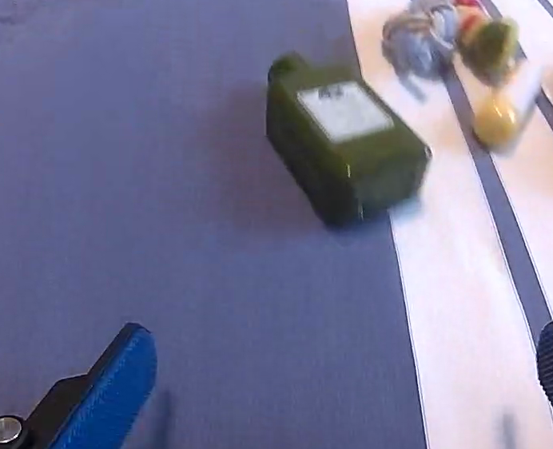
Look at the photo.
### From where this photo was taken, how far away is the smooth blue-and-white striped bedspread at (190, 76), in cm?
22.5 centimetres

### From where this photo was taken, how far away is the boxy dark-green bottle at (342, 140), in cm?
16.7 centimetres

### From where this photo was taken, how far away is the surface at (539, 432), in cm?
12.6 centimetres

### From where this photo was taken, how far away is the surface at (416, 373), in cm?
14.1 centimetres

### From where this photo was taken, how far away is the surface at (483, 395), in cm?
13.5 centimetres

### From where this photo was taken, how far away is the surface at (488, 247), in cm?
16.8 centimetres

